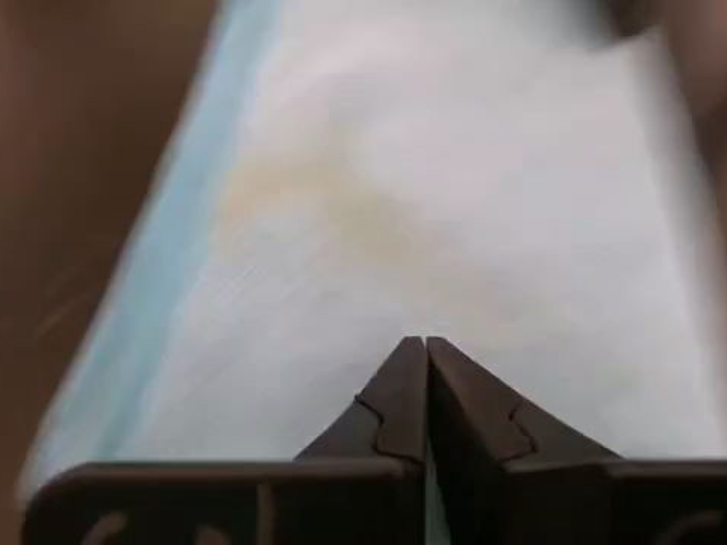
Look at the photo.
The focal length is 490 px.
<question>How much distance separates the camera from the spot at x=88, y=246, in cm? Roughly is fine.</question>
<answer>I'd estimate 14 cm.</answer>
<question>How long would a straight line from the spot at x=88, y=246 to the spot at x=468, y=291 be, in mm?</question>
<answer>About 106 mm, straight-line.</answer>
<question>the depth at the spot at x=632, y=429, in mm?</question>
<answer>Approximately 119 mm.</answer>
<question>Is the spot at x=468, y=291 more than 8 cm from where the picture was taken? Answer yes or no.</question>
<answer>Yes</answer>
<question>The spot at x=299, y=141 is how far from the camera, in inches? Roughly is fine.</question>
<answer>The camera is 6 in from the spot at x=299, y=141.</answer>
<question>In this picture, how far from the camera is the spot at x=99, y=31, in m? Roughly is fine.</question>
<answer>About 0.18 m from the camera.</answer>
